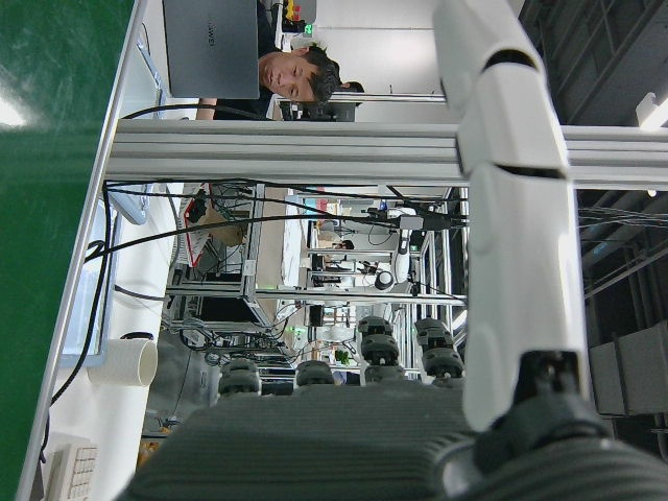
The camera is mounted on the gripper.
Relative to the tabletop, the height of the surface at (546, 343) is 20.2 centimeters.
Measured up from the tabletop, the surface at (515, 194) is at 19.9 centimeters.
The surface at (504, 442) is 19.5 centimeters above the tabletop.
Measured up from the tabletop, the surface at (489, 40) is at 19.8 centimeters.
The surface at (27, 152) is 0.0 centimeters above the tabletop.
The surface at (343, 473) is 17.3 centimeters above the tabletop.
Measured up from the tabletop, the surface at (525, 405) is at 19.8 centimeters.
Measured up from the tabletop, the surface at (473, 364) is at 19.3 centimeters.
